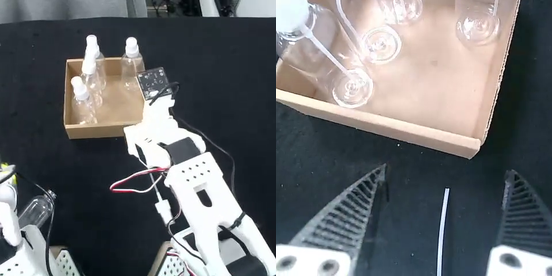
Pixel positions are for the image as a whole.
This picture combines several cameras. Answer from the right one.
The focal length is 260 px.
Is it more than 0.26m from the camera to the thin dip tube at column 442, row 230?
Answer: no
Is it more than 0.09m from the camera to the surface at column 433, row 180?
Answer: yes
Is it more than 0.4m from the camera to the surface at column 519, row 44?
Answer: no
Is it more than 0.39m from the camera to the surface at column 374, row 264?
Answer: no
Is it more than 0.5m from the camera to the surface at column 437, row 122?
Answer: no
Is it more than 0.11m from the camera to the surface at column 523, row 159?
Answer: yes
